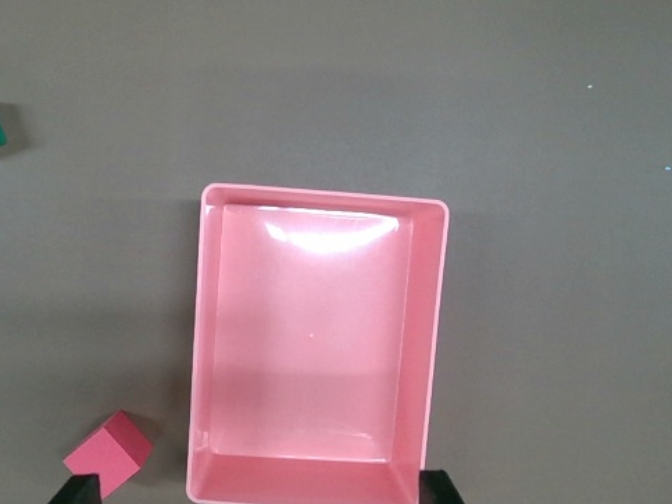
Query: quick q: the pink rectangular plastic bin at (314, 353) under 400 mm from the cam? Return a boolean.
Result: False
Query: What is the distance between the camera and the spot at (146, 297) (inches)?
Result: About 23.7 in
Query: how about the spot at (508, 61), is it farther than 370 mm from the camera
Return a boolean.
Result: True
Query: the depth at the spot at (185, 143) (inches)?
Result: About 23.6 in
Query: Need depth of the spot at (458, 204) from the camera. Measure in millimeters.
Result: About 632 mm
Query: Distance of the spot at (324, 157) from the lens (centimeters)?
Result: About 61.5 cm
